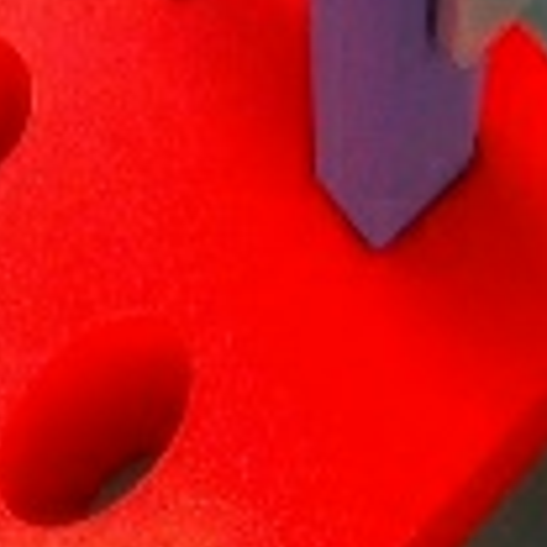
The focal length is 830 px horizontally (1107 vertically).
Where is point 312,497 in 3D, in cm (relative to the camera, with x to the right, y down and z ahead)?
(0.8, 3.0, 15.4)

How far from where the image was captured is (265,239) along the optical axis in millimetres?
179

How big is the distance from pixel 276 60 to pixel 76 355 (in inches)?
2.74

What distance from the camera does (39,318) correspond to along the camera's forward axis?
0.17 metres

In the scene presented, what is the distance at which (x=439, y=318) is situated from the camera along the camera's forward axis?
0.17m

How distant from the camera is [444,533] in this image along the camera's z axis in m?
0.17

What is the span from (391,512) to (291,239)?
5.0 cm

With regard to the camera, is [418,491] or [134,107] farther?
[134,107]

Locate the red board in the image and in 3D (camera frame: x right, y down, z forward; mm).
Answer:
(244, 365), at (-5, 13, 165)

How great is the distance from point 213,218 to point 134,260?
18 mm

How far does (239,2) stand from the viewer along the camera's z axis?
20.2 centimetres

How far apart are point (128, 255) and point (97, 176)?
1.8 cm

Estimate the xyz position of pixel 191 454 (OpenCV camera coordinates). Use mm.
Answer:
(-14, 24, 158)

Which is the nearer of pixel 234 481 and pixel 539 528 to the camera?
pixel 234 481

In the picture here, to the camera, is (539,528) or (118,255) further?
(539,528)

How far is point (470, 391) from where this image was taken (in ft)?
0.53

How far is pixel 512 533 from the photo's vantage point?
20.0 centimetres

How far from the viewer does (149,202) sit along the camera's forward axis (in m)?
0.18
